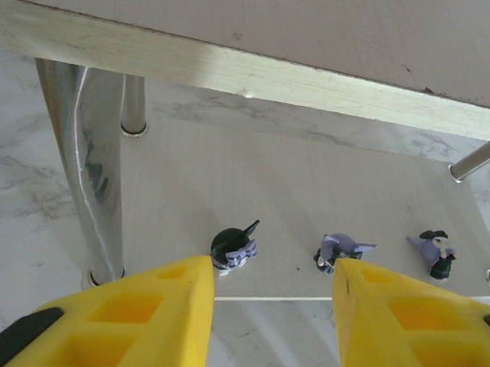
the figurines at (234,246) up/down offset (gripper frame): down by 14.1 cm
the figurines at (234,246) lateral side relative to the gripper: left
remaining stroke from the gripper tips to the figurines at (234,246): 16.5 cm
